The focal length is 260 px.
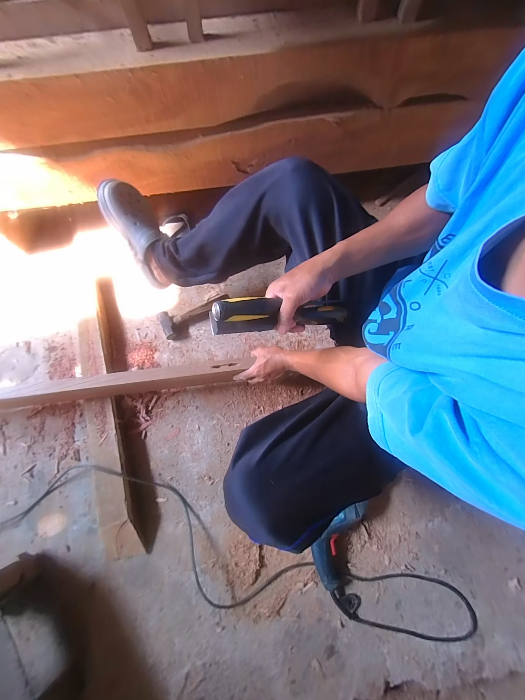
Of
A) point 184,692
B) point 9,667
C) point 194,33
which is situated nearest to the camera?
point 9,667

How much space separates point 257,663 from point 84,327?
954 millimetres

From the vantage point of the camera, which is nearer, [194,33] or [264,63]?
[264,63]

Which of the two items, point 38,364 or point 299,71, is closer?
point 299,71

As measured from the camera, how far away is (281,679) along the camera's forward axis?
55.6cm

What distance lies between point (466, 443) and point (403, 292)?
0.192 meters

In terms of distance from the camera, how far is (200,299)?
87.7 centimetres

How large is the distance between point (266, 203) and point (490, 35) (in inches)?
29.40

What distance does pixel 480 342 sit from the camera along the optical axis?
0.210 metres

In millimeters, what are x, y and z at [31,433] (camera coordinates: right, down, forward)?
(-655, 236, 735)

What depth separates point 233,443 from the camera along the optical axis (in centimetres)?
70.6

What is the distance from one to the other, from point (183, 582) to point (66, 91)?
118.5 centimetres

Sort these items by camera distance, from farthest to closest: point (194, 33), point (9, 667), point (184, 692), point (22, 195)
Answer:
point (22, 195) > point (194, 33) > point (184, 692) > point (9, 667)

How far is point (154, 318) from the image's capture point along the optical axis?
0.855m

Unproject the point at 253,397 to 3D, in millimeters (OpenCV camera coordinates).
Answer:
(-27, 138, 759)

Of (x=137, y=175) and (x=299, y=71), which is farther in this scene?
(x=137, y=175)

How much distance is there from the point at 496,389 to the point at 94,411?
828 mm

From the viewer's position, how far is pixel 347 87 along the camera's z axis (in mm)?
661

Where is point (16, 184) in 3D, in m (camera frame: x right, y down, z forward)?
(-0.734, -0.495, 0.773)

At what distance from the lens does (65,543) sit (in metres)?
0.642

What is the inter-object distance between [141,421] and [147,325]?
11.98 inches

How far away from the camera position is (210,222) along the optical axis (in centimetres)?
53.9

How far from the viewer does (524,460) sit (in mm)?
156
